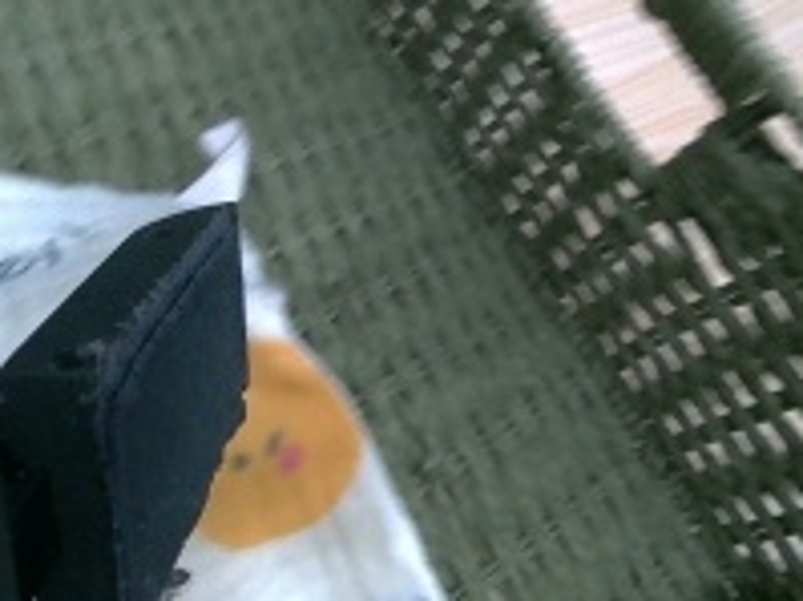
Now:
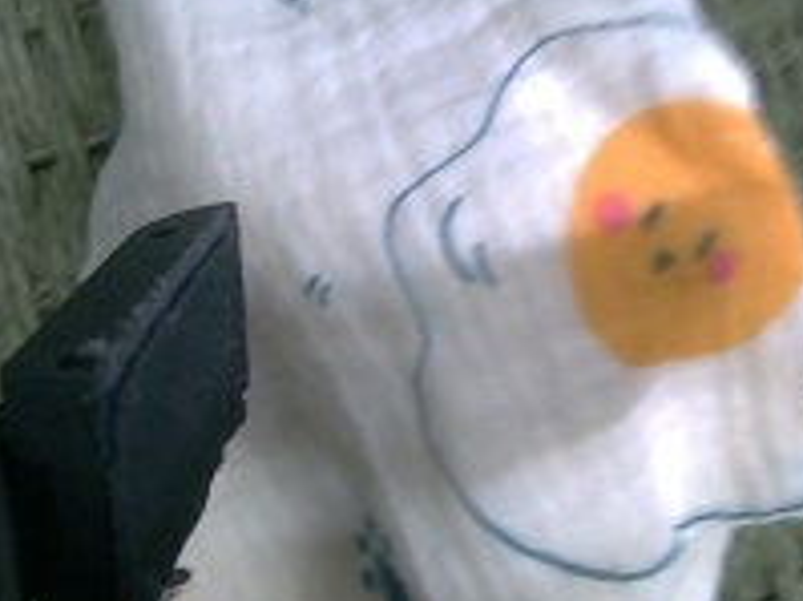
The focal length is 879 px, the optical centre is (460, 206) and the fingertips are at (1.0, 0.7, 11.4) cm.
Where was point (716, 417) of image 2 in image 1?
[324, 579]
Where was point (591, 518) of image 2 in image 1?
out of view
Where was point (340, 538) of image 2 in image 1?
out of view
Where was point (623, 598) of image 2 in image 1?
out of view
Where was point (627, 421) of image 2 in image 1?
[236, 596]
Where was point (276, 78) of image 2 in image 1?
out of view
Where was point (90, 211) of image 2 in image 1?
out of view
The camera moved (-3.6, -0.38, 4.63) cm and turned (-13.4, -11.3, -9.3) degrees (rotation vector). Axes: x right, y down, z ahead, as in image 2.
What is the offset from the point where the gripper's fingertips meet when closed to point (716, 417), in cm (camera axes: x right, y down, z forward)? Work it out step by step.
In image 1: (324, 579)
Lens distortion: small
Without the rotation = (324, 579) rotated by (13.4, 11.3, 9.3) degrees = (464, 340)
Shift in x = 464 - 716 = -252 px
Pixels from centre = 464 - 460 = 4 px
Depth = (focal length × move right - pixels from centre × move ahead) / shift = (879 × (-3.6) - 4 × 4.63) / (-252) = (-3164.4 - 18.52) / (-252) = -3182.92 / (-252) = 12.6 cm
Right of the camera = (x - centre x) × depth / focal length = (716 - 460) × 12.6 / 879 = 3.7 cm
Down from the camera = (y - centre y) × depth / focal length = (417 - 206) × 12.6 / 879 = 3.0 cm
From the fingertips = (right, down, depth) - fingertips = (3.7, 3.0, 12.6) - (1.0, 0.7, 11.4) = (2.7, 2.3, 1.2) cm
Between the fingers? no
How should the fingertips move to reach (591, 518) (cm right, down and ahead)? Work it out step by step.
In image 1: out of view, so can't triangulate
Depth ≈ 11.9 cm
Right of the camera = (x - centre x) × depth / focal length = (591 - 460) × 11.9 / 879 = 1.8 cm
Down from the camera = (y - centre y) × depth / focal length = (518 - 206) × 11.9 / 879 = 4.2 cm
From the fingertips = (right, down, depth) - fingertips = (1.8, 4.2, 11.9) - (1.0, 0.7, 11.4) = (0.8, 3.5, 0.5) cm
Between the fingers? no
